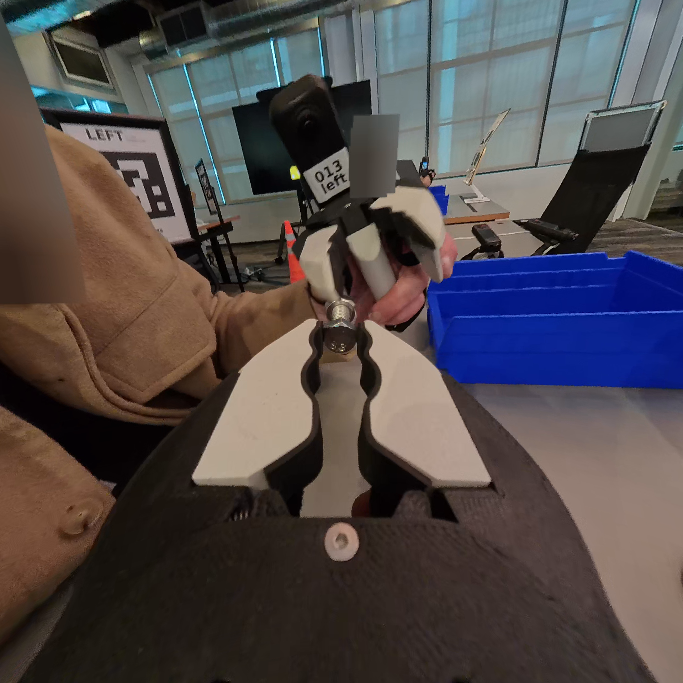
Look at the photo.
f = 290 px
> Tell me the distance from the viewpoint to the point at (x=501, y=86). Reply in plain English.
The camera is separated from the point at (x=501, y=86) by 3.79 meters.
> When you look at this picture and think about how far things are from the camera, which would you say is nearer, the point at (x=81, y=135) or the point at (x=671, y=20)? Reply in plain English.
Between the point at (x=81, y=135) and the point at (x=671, y=20), the one more in the foreground is the point at (x=81, y=135).
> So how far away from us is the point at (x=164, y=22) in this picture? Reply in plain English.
By my estimate, the point at (x=164, y=22) is 3.56 meters from the camera.
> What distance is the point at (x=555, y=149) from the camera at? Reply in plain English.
From the lens, the point at (x=555, y=149) is about 4.00 meters away.
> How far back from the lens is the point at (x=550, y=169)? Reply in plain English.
The distance between the lens and the point at (x=550, y=169) is 4.06 meters.
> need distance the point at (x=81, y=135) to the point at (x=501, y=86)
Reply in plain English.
Going straight from the point at (x=81, y=135) to the point at (x=501, y=86) covers 5.07 meters.
